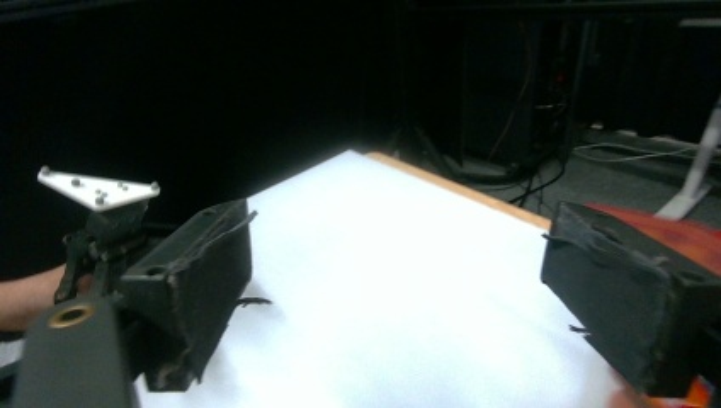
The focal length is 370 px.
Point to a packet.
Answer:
(681,232)

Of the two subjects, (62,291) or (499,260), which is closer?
(62,291)

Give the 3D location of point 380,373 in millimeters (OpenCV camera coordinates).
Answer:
(19, 161, 350)

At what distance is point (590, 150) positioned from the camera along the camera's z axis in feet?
6.135

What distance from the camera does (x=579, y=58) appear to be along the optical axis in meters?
1.359

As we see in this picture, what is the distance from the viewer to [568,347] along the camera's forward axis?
1.128 ft

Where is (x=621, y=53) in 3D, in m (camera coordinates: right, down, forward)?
(1.266, -0.725, 1.773)

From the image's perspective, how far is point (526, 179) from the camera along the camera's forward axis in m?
1.746

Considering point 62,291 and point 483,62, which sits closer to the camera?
point 62,291

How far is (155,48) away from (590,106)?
2.075 metres

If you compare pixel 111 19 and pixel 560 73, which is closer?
pixel 111 19

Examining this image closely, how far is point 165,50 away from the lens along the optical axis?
1060mm

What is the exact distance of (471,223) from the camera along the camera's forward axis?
1.705 feet

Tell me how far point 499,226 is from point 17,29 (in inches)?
44.73

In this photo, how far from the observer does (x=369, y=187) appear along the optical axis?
63.7cm

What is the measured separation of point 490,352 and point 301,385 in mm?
182

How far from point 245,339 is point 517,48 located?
1394mm

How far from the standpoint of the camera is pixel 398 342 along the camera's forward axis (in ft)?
1.232
